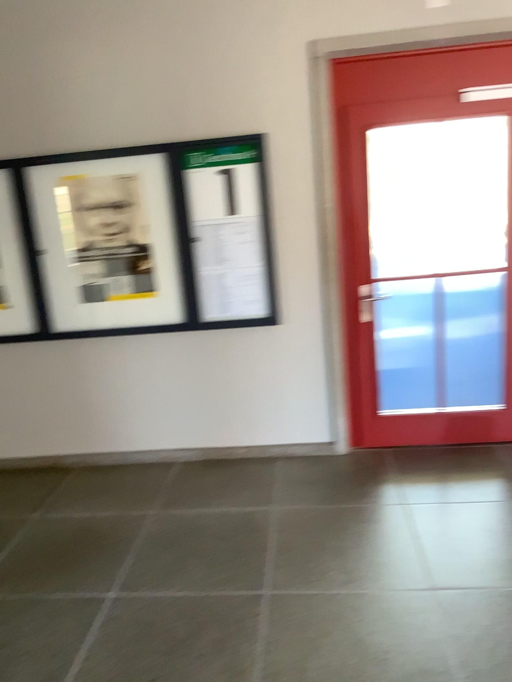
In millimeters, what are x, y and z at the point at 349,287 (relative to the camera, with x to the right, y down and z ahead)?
(579, -280, 3484)

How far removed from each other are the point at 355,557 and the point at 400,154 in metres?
2.22

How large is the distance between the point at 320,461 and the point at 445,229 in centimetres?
161

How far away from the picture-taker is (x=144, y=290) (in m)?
3.61

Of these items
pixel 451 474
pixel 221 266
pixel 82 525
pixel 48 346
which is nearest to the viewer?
pixel 82 525

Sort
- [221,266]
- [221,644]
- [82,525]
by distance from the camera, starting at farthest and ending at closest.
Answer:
[221,266], [82,525], [221,644]

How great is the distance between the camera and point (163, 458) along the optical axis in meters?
3.81

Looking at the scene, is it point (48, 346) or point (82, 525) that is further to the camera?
point (48, 346)

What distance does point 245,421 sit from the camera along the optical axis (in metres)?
3.74

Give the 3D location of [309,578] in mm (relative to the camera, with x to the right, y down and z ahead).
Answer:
(235, 1056, 2455)

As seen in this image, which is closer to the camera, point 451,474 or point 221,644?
point 221,644

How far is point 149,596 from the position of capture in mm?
2418

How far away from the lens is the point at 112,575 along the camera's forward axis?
8.48ft

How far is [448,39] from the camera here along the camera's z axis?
3127 millimetres

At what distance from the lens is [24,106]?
11.3 feet

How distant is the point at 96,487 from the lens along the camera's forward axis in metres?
3.46

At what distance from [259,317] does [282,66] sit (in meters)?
1.46

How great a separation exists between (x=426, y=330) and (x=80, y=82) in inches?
101

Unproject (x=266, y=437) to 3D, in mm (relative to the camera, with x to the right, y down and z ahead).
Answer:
(78, 680, 3740)

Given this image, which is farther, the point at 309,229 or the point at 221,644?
the point at 309,229

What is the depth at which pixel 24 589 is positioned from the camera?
100 inches

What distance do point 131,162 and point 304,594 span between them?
2556 mm

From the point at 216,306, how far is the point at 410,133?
1.54m
